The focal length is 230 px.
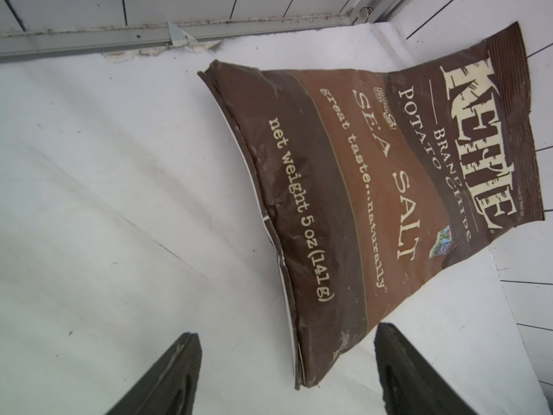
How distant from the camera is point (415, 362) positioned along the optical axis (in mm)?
71

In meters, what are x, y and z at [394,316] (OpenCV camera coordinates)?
(0.093, 0.080, 0.184)

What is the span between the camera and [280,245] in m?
0.119

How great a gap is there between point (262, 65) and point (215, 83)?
0.198ft

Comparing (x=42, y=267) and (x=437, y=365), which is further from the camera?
(x=437, y=365)

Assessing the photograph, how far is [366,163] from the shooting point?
0.466 feet

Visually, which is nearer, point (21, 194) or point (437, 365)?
point (21, 194)

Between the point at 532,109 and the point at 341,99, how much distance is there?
188mm

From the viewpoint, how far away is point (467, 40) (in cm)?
21.6

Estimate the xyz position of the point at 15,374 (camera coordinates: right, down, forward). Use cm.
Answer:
(-9.6, 5.7, 8.5)

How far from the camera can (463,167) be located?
21.2cm

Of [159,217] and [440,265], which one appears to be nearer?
[159,217]

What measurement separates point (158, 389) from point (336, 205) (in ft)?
0.324

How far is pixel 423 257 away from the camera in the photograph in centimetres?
16.8

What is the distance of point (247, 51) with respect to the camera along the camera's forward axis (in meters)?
0.160

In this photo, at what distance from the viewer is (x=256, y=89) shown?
0.400 feet

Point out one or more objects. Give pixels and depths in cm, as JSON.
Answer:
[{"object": "Kettle bag", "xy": [362, 201], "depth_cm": 13.4}]

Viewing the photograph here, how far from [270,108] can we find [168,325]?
11.2 cm
